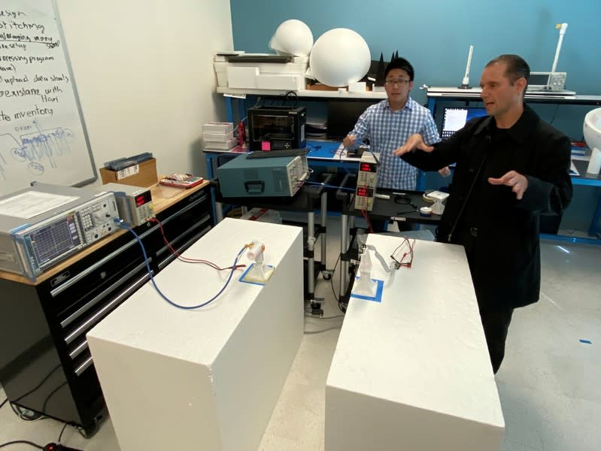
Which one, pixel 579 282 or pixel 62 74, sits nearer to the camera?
pixel 62 74

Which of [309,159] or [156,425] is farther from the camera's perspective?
[309,159]

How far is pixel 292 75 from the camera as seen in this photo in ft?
10.6

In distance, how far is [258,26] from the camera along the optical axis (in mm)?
3701

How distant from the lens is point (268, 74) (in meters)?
3.29

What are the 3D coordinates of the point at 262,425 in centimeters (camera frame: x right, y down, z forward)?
(-17, 88, 164)

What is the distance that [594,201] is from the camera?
3.46 m

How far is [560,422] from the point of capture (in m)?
1.73

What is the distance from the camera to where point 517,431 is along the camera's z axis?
5.55 feet

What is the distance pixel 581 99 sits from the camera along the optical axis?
9.34 ft

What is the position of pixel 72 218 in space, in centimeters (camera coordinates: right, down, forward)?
(-92, -3, 149)

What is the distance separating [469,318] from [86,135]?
89.8 inches

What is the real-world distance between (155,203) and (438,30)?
288 centimetres

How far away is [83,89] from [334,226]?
7.87ft

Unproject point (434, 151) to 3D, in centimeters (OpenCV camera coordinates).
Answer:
(63, -35, 175)

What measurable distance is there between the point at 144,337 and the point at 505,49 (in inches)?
142

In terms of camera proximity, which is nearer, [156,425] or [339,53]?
[156,425]

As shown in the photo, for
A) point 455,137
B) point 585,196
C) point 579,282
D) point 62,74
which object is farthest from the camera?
point 585,196

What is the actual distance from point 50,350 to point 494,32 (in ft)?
12.6

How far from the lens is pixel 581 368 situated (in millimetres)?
2033

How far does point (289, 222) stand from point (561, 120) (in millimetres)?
2583

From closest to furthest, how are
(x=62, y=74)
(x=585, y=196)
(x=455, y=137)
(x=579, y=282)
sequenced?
(x=455, y=137) → (x=62, y=74) → (x=579, y=282) → (x=585, y=196)

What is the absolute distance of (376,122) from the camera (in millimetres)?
2631
